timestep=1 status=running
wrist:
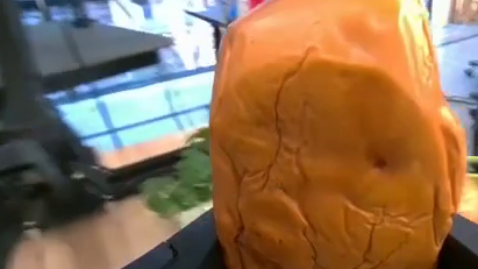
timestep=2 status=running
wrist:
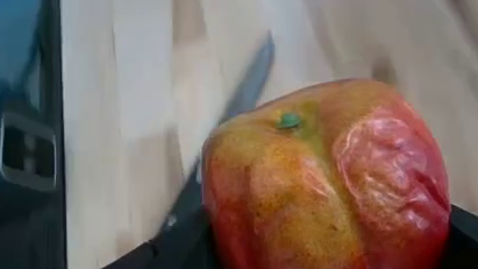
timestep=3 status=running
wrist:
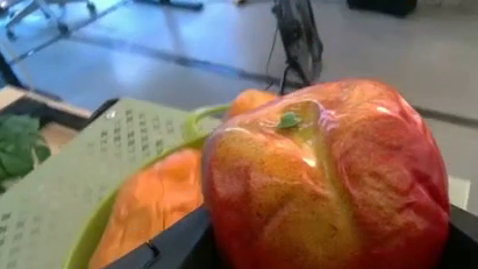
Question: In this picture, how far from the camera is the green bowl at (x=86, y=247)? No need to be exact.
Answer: approximately 18 cm

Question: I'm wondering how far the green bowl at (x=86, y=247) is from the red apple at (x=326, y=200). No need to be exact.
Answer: approximately 14 cm

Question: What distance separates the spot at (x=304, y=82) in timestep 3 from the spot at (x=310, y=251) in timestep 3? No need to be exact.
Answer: approximately 183 cm

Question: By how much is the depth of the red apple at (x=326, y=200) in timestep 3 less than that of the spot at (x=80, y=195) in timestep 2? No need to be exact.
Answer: 23 cm

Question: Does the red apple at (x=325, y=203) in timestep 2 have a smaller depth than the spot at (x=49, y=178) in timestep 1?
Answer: yes

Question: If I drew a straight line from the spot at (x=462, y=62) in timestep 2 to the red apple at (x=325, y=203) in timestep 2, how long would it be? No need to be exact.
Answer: approximately 23 cm

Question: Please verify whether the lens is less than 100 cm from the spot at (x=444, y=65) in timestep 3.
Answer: no

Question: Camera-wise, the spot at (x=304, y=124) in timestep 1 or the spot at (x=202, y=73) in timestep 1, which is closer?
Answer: the spot at (x=304, y=124) in timestep 1

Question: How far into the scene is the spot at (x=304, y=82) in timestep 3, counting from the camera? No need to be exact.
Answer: approximately 186 cm

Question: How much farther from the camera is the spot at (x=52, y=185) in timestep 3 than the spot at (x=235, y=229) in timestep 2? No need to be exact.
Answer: 24 cm

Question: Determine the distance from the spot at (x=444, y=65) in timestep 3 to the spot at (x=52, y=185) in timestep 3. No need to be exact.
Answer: approximately 213 cm

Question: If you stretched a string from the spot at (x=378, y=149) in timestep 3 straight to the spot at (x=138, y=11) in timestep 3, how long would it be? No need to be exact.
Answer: approximately 348 cm

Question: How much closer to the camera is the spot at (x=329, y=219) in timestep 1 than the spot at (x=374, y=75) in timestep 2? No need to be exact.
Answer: 19 cm

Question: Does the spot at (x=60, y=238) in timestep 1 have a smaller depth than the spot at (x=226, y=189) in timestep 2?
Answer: no

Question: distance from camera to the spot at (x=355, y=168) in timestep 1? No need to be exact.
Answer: approximately 7 cm

